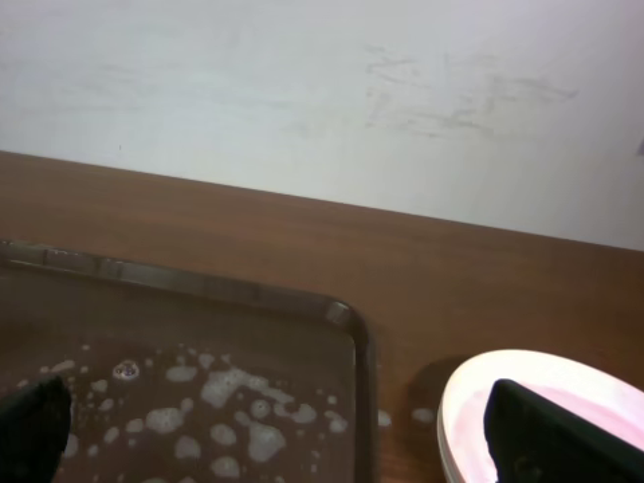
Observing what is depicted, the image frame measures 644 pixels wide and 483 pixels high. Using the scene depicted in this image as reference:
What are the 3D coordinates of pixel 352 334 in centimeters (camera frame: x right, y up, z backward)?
(2.5, -8.1, -38.3)

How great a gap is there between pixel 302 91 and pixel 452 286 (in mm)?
307

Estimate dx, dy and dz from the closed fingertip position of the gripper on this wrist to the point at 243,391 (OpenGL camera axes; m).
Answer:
(-0.046, -0.073, -0.213)

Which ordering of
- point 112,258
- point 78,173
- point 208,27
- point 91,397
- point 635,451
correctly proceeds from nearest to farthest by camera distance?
point 635,451, point 91,397, point 112,258, point 208,27, point 78,173

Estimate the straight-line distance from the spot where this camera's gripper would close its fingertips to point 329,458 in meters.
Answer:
0.207

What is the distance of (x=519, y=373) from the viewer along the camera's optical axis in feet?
1.135

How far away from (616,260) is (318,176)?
40.2 centimetres

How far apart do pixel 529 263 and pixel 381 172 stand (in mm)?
217

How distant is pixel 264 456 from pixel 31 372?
0.176m

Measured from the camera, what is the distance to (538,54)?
1.766 ft

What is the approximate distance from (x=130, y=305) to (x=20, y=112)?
0.441 meters

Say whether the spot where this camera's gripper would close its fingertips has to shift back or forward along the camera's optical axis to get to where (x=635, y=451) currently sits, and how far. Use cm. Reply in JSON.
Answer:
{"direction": "back", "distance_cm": 2.5}

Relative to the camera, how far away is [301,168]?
0.619 metres

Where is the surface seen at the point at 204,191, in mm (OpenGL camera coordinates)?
(-169, 72, -611)

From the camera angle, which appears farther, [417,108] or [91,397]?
[417,108]

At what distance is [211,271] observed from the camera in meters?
0.436

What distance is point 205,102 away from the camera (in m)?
0.581

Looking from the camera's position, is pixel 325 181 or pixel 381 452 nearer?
pixel 381 452

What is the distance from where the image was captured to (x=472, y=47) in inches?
21.16

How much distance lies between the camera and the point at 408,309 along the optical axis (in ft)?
1.422

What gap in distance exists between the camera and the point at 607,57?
1.764ft

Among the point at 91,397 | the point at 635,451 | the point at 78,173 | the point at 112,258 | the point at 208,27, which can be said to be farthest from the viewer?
the point at 78,173

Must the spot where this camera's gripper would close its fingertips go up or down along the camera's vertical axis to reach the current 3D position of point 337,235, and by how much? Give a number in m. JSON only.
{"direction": "up", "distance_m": 0.042}

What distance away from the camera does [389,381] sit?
1.124 feet

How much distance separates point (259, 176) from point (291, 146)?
2.56 inches

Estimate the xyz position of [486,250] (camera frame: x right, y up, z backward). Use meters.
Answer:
(0.206, -0.011, -0.574)

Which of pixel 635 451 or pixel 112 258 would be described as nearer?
pixel 635 451
